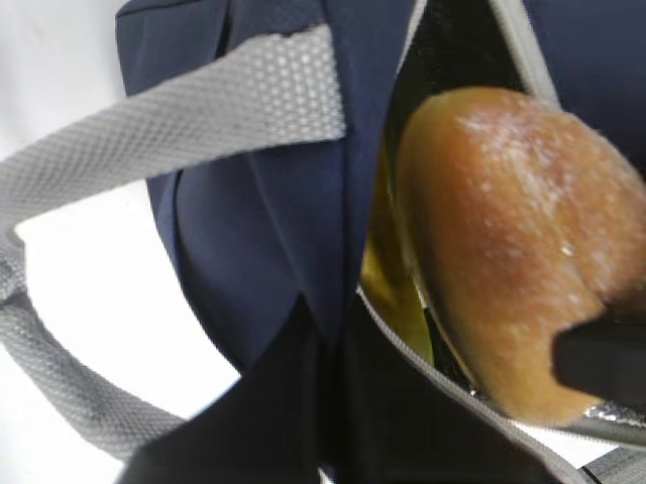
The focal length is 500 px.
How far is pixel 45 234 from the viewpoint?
269 millimetres

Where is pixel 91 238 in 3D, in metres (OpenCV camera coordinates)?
(-0.127, 0.007, 0.274)

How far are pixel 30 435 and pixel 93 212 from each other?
5.17 inches

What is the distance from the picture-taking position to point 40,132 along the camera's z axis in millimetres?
262

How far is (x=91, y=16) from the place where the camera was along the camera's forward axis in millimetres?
260

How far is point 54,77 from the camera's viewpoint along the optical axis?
0.26 metres

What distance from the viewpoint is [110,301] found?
281 millimetres

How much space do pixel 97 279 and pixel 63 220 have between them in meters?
0.04

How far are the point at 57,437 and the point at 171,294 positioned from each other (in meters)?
0.10

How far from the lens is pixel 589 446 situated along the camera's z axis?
39.0 cm

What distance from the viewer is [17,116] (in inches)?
10.16

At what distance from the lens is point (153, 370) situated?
29.2cm

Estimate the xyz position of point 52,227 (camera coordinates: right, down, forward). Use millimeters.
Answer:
(-145, 1, 269)
